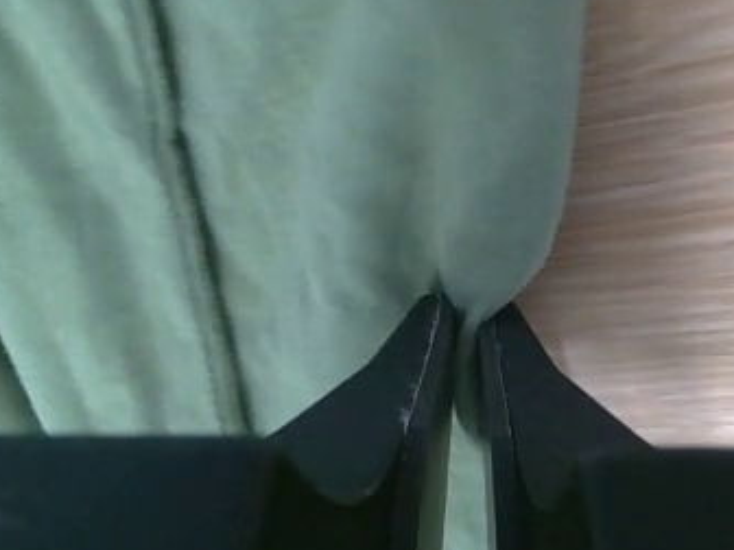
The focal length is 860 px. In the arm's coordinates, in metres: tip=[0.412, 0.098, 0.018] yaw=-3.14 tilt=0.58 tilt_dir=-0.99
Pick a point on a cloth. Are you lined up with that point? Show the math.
Cloth: at (180, 3)
Going straight down, the gripper lands at: (461, 318)
Offset right in the picture ≈ -0.051 m
Offset up in the picture ≈ 0.051 m
Picture right, in the arm's axes = (cos(yaw), sin(yaw)) = (cos(-3.14), sin(-3.14)) = (-1.000, -0.002)
Picture up, in the arm's axes = (-sin(yaw), cos(yaw)) = (0.002, -1.000)
Move = offset right × picture right + offset up × picture up = -0.051 × (-1.000, -0.002) + 0.051 × (0.002, -1.000) = (0.051, -0.051) m
New position = tip + move = (0.412, 0.098) + (0.051, -0.051) = (0.463, 0.047) m
Length of the move = √(0.051² + (-0.051)²) = 0.072 m
Lined up (within 0.02 m)? 0.072 ≥ 0.02, so no
